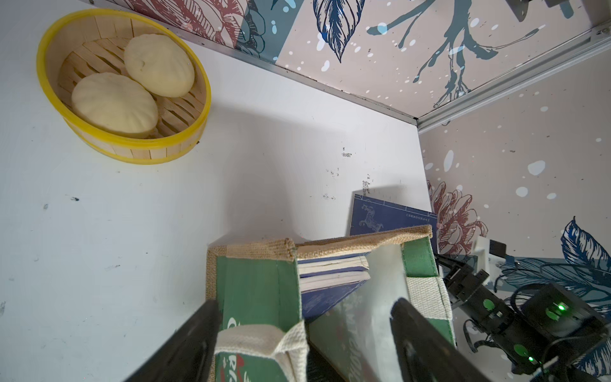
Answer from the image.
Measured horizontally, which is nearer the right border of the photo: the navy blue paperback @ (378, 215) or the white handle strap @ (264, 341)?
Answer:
the navy blue paperback
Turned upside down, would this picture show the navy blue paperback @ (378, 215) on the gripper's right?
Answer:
no
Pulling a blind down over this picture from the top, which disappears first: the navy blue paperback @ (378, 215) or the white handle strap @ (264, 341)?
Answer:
the navy blue paperback
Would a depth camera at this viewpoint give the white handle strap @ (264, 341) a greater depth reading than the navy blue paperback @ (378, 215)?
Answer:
no
